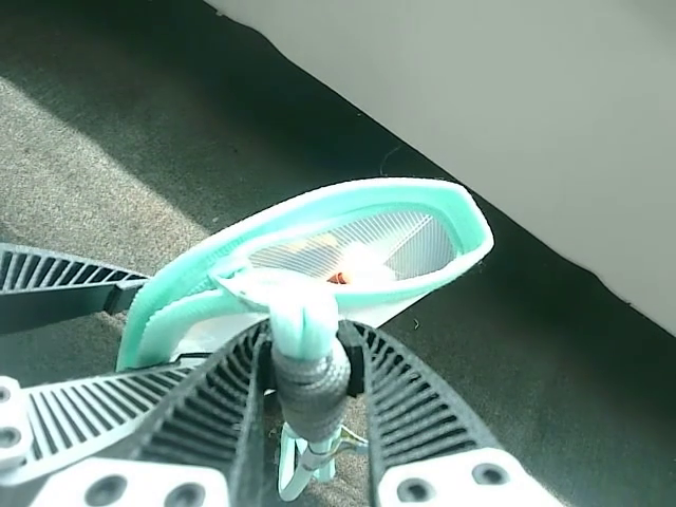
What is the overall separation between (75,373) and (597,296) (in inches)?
17.98

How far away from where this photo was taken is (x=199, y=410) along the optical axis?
9.3 cm

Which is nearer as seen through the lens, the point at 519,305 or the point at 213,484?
the point at 213,484

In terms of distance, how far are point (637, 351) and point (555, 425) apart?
12.7 centimetres

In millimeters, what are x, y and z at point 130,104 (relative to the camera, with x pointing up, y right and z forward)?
(134, -189, 453)

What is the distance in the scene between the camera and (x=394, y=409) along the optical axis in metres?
0.095

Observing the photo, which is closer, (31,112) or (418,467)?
(418,467)

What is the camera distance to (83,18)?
1.612 ft

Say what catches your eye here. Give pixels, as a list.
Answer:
- zipper pull cord (304, 318)
- white wall (528, 106)

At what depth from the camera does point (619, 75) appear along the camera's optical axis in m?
0.320

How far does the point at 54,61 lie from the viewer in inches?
17.92

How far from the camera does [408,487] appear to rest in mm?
75

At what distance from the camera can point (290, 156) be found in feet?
1.537

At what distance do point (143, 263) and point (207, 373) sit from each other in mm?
305

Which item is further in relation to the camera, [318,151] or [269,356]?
[318,151]

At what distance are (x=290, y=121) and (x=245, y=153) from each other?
0.214 ft

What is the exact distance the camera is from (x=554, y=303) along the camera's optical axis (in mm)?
454

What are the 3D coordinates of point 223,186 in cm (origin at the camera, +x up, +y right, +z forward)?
(5.4, -9.8, 43.3)
